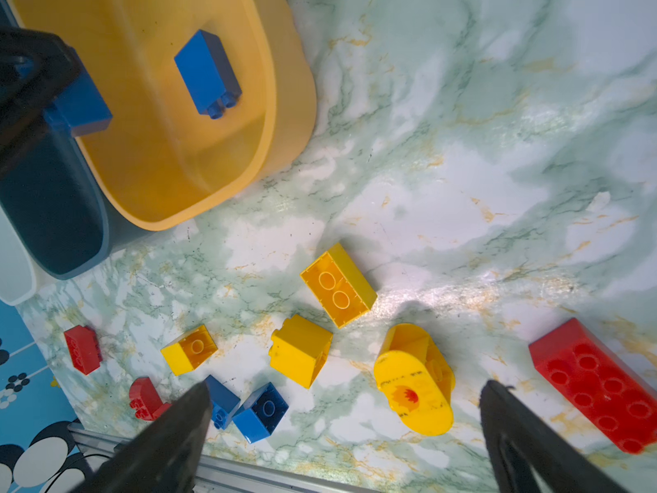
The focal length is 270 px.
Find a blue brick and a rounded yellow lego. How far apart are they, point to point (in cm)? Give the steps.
Blue brick: pixel (203, 62), depth: about 18.1 cm
Rounded yellow lego: pixel (414, 375), depth: about 17.7 cm
Gap in the image plane: about 23.6 cm
Depth gap = 18.1 - 17.7 = 0.4 cm
Distance = sqrt(gap in the image plane^2 + depth gap^2) = sqrt(23.6^2 + 0.4^2) = 23.6 cm
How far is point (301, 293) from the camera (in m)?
0.234
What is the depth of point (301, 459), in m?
0.302
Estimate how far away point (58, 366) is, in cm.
50.8
